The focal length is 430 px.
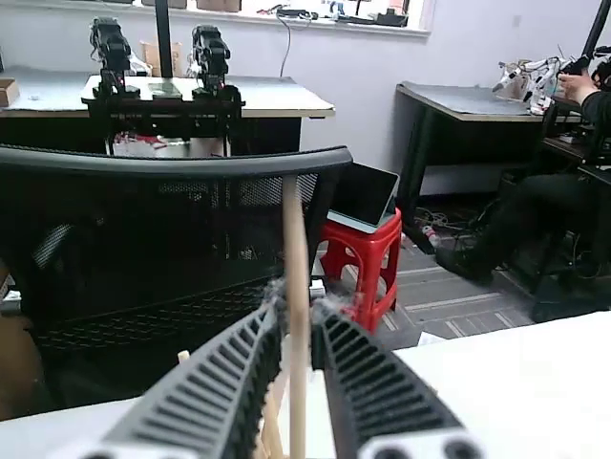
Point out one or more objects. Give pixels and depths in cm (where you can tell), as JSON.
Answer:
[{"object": "red stool", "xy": [368, 252], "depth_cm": 131.3}, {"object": "black mesh chair", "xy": [144, 230]}]

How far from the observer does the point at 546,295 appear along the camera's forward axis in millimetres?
1749

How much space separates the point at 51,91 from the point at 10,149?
110.4 centimetres

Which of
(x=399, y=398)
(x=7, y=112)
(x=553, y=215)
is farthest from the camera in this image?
(x=553, y=215)

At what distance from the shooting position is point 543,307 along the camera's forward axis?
1.673 metres

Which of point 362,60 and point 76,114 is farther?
point 362,60

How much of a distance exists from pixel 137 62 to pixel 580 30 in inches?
85.74

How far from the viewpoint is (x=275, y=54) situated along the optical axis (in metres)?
1.813

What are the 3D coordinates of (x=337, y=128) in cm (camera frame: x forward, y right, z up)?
(205.0, 14.6, 48.5)

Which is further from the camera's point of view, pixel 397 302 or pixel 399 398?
pixel 397 302

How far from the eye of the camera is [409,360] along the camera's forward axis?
0.480 m

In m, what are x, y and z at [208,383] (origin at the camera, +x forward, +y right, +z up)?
(0.091, -0.021, -0.032)

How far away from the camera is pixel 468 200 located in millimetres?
2379

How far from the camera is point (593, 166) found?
1459 millimetres

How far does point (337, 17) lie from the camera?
1.870 metres

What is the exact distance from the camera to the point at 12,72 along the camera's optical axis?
153.7cm

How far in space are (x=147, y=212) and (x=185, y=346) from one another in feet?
0.903

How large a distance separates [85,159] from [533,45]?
2348mm
